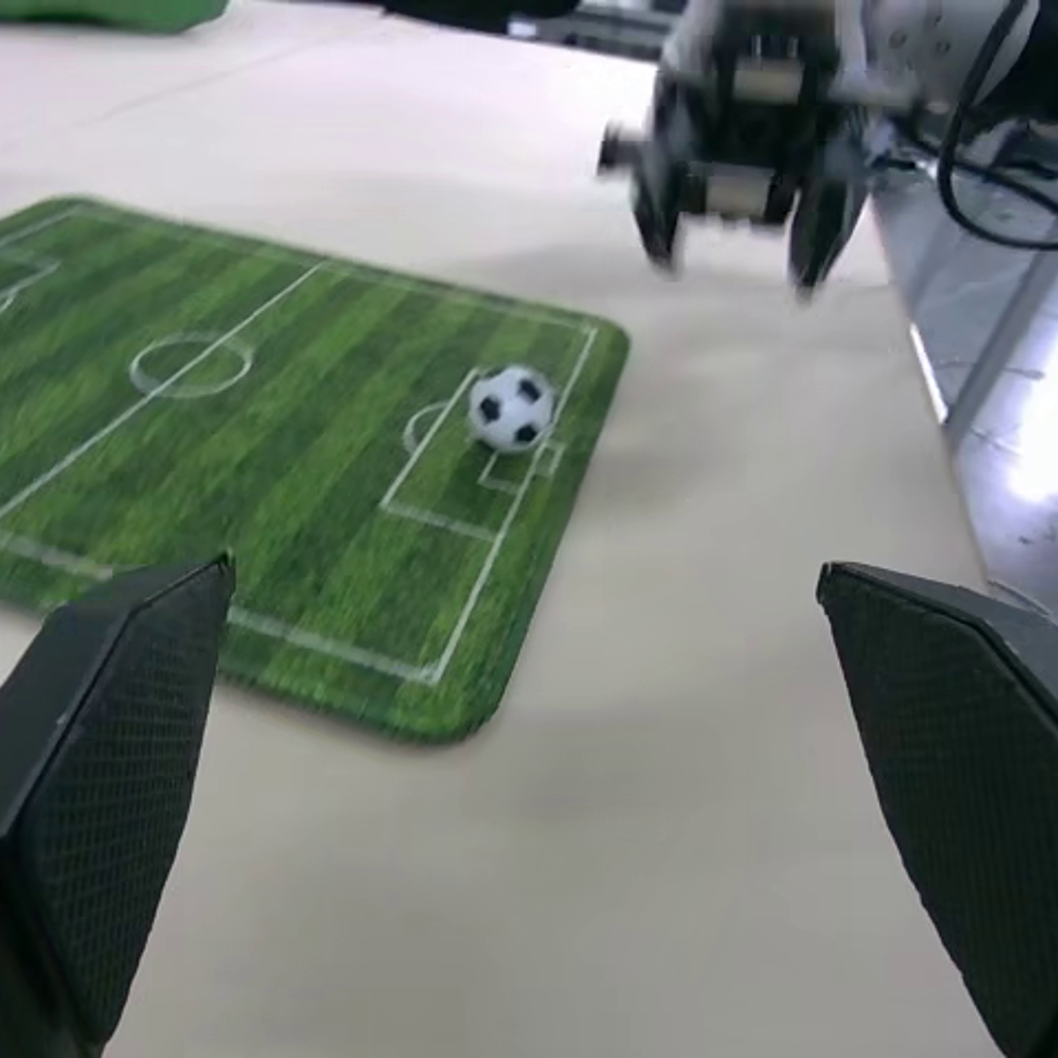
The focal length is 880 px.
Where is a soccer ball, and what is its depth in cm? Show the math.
Pixel: (512, 402)
Endpoints: (468, 409), (554, 409)
Span in pixels = 554 - 468 = 86 px
Physical span ≈ 2.2 cm
Depth = focal length × physical span / span in pixels = 880 × 2.2 / 86 = 22.5 cm
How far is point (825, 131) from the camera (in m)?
0.255
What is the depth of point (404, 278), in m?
0.311
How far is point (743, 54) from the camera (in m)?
0.252
